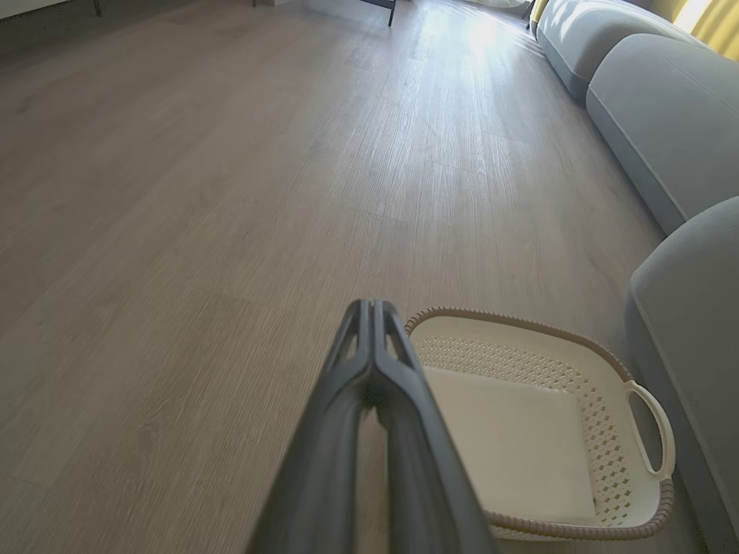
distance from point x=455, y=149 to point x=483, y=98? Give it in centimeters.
54.0 centimeters
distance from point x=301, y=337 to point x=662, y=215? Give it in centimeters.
101.2 centimeters
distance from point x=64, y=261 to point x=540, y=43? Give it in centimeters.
269.3 centimeters
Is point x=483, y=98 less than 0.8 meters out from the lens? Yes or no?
no
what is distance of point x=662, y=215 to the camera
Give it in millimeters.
975 millimeters
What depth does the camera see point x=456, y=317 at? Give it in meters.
0.485 meters
